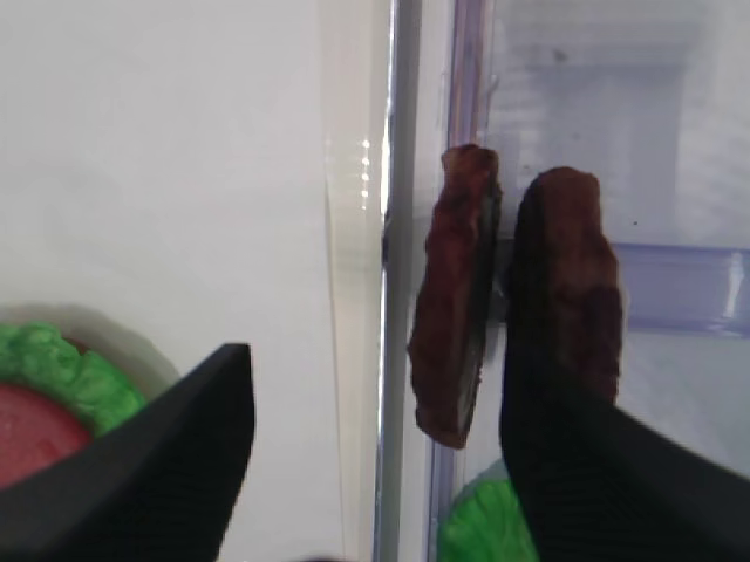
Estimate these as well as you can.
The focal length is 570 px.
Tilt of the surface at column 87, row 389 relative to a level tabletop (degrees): 4 deg
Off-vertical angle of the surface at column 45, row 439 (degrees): 81 deg
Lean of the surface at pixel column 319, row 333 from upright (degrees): 90 deg
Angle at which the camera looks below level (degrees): 75 deg
